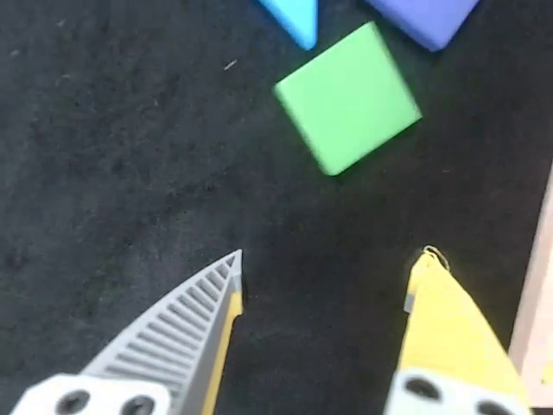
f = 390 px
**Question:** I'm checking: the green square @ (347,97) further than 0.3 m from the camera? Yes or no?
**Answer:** no

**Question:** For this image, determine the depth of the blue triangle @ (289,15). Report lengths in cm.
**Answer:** 11.9 cm

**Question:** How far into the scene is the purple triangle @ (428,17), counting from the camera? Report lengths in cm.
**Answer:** 12.3 cm

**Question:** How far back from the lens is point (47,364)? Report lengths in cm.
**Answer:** 14.5 cm

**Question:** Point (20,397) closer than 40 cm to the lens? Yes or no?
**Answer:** yes

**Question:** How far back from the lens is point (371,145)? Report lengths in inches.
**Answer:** 5.1 in

